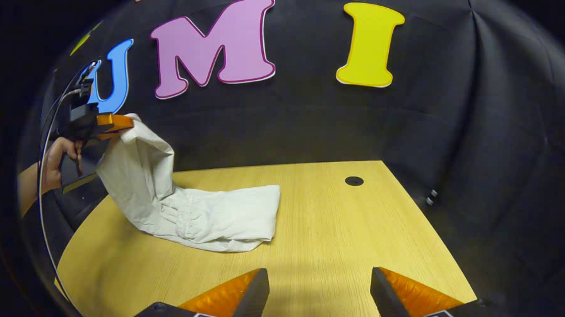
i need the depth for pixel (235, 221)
~0.403 m
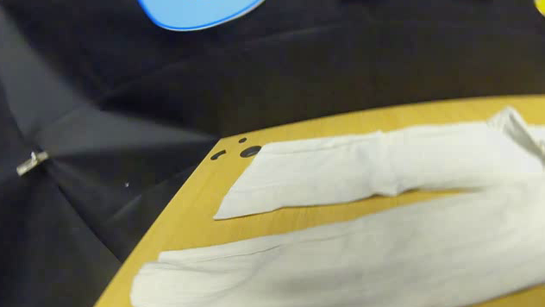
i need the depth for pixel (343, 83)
~0.583 m
